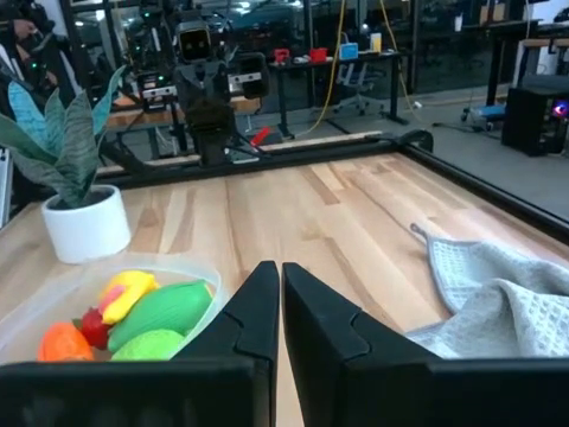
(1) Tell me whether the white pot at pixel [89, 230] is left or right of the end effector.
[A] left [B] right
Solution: [A]
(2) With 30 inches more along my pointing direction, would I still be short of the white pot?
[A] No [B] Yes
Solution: [A]
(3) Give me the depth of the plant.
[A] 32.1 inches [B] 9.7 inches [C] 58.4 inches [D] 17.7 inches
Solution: [D]
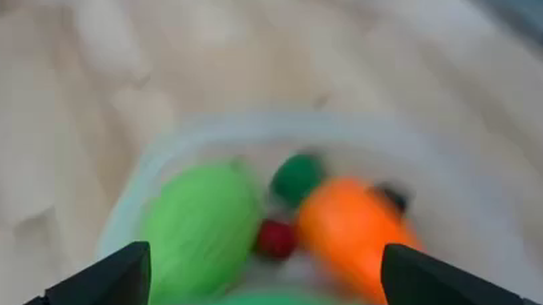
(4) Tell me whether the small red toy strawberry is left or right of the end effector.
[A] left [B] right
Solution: [B]
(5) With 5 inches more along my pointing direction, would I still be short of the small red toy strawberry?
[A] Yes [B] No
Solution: [B]
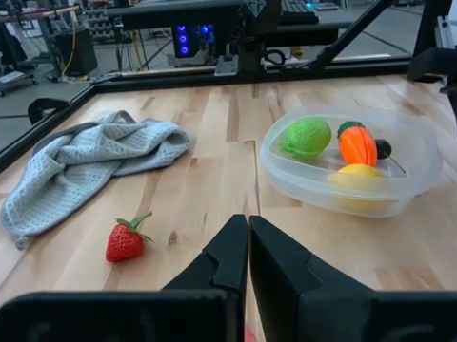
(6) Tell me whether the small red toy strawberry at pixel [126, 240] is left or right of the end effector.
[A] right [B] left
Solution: [B]
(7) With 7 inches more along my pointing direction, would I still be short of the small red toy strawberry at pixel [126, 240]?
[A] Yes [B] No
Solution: [B]
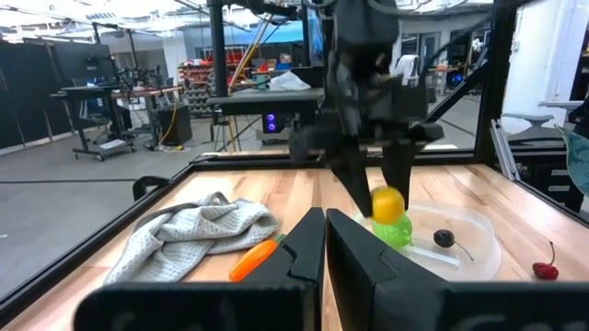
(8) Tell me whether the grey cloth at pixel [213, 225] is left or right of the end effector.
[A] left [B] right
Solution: [A]
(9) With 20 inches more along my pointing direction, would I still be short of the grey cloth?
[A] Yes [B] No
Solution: [B]
